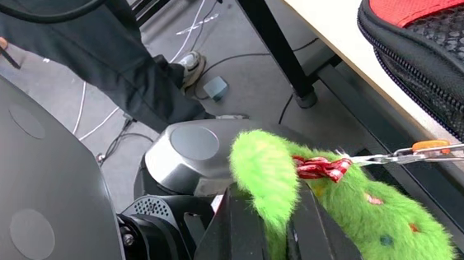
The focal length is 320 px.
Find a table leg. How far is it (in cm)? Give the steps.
Location: (278, 48)
Opposite edges: (258, 34), (276, 23)
Apparent span = √((276 − 258)² + (34 − 23)²) = 21 px
Physical span ≈ 5.1 cm
Depth = focal length × physical span / apparent span = 320 × 5.1 / 21 = 77.7 cm
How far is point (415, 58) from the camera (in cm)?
14.2
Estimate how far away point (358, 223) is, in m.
0.094
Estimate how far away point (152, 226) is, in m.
0.247
